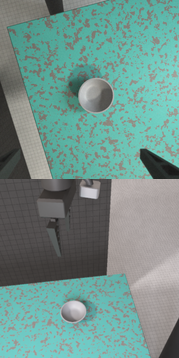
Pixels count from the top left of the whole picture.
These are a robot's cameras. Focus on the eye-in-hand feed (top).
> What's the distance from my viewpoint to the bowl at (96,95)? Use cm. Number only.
39
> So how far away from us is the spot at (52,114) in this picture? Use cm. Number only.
38
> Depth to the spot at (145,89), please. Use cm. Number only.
40
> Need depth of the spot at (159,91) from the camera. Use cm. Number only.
41
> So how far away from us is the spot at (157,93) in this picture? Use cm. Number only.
41
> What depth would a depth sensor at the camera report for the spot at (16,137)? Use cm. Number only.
108
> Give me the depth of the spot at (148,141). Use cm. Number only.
42
